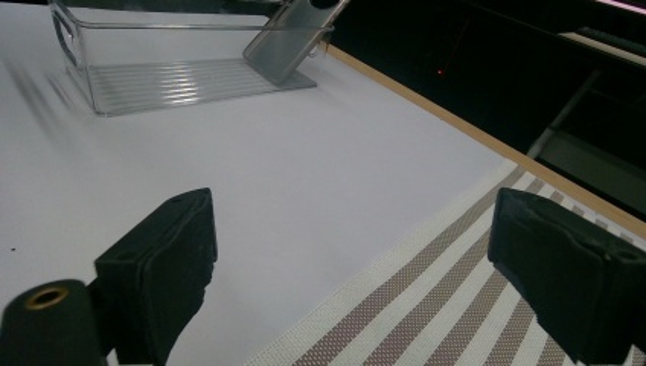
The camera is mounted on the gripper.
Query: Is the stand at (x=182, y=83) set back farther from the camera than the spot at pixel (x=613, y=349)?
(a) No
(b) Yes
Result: b
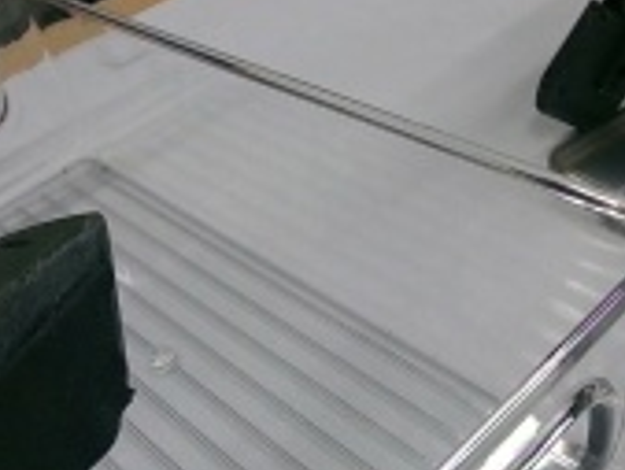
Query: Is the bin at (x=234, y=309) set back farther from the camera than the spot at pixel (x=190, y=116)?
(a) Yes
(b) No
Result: b
